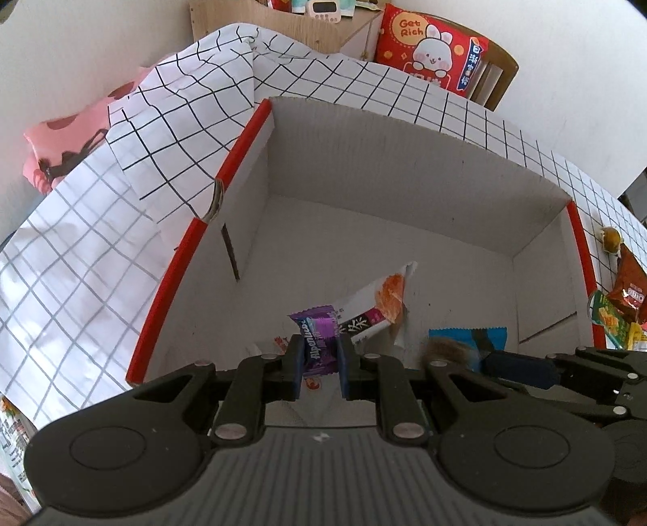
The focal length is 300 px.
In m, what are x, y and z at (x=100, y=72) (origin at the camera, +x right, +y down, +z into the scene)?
(-0.370, -0.332, 0.324)

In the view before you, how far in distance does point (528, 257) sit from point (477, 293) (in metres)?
0.071

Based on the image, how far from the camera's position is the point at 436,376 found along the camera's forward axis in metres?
0.084

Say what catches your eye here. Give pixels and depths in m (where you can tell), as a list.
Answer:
- purple Alpenliebe candy [318, 344]: 0.144 m
- red rabbit cushion [432, 60]: 0.718 m
- pink cloth [68, 149]
- blurred brown wrapped snack [445, 352]: 0.208 m
- red Oreo pack [629, 291]

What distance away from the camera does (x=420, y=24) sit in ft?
2.136

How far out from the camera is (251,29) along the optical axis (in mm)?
383

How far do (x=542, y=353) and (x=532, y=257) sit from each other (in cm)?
9.8

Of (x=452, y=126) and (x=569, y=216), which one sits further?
(x=452, y=126)

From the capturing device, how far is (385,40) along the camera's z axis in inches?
28.15

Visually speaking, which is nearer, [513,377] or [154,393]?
[154,393]

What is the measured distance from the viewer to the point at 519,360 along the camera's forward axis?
6.57 inches

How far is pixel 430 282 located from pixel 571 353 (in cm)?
14.1

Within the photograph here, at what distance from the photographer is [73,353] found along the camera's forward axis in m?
0.184

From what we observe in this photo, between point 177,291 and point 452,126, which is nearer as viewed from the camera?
point 177,291

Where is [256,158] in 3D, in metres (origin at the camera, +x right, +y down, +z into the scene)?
(-0.043, -0.074, 0.191)

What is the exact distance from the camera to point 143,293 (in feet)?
0.742

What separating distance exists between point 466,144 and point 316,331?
17.5cm

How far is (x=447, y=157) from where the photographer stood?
0.210 meters
